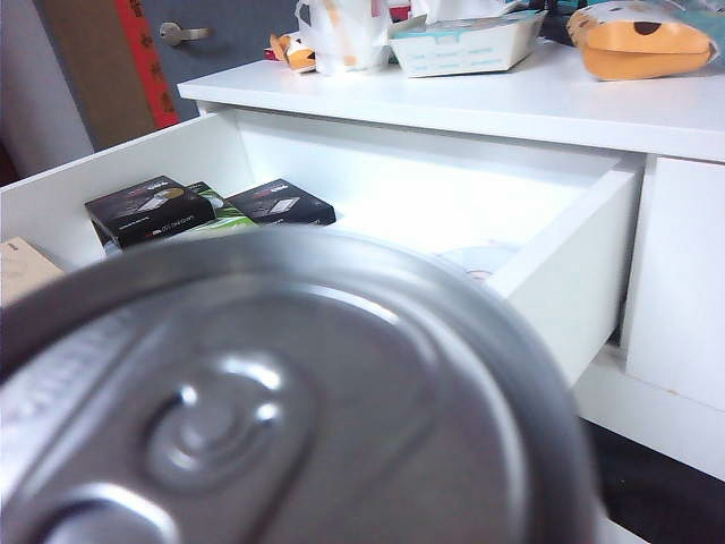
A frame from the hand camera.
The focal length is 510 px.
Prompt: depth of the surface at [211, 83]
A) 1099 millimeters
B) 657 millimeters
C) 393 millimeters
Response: B

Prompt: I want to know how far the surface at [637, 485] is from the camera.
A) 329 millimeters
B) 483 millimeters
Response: B

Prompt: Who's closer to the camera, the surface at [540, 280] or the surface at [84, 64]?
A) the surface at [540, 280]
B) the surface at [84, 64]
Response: A

